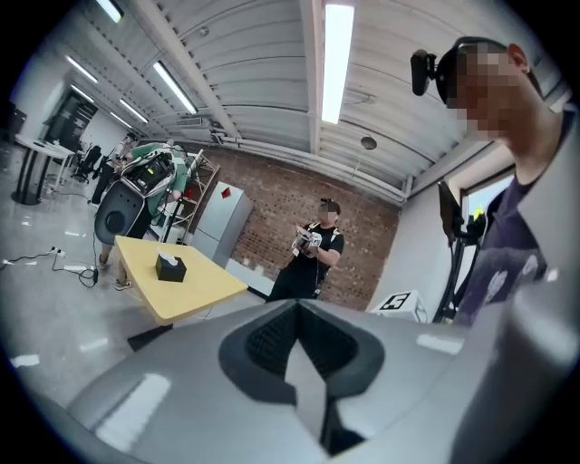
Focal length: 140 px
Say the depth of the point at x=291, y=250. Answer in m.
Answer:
about 2.36 m
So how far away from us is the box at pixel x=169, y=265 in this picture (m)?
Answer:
about 0.44 m
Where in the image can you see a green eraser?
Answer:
I can't see the green eraser here.
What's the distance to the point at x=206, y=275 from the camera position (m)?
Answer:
about 0.69 m
